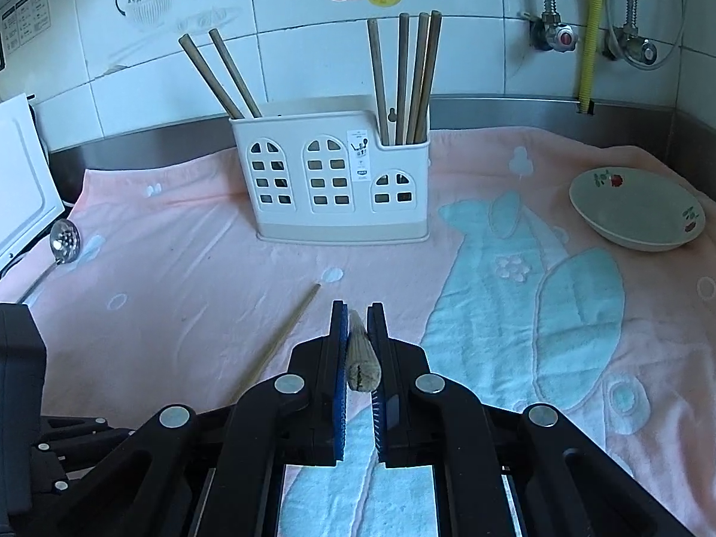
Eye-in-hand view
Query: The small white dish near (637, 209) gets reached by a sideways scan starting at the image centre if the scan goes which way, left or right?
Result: right
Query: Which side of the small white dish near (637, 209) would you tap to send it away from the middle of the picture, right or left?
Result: left
